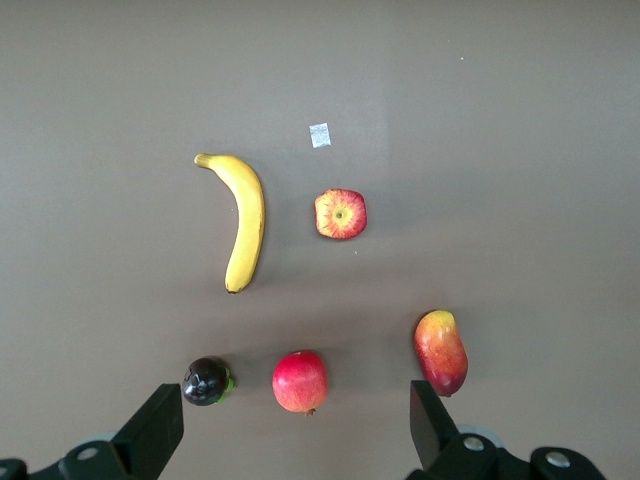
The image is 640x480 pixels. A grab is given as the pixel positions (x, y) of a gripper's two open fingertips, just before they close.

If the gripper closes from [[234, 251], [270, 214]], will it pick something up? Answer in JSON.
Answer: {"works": false, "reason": "finger_hits_object"}

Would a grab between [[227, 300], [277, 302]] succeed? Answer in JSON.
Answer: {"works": false, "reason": "misses"}

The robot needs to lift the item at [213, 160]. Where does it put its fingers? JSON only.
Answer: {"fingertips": [[232, 220], [275, 210]]}

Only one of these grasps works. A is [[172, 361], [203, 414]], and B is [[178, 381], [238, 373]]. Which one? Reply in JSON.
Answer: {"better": "B", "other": "slips"}

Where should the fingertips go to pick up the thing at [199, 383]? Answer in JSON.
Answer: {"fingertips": [[182, 364], [234, 392]]}

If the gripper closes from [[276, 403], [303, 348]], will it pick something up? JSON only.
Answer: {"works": true}

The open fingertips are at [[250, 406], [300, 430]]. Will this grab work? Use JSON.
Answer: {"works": false, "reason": "misses"}

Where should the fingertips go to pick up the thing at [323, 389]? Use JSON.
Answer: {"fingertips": [[267, 378], [334, 382]]}

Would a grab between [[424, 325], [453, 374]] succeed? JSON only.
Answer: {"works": false, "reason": "too_narrow"}

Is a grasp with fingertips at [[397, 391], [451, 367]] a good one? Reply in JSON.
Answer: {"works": false, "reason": "finger_hits_object"}

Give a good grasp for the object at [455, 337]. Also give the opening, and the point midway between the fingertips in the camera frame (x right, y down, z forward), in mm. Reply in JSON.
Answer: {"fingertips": [[411, 361], [468, 341]], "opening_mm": 83, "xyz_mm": [164, 150, 541]}

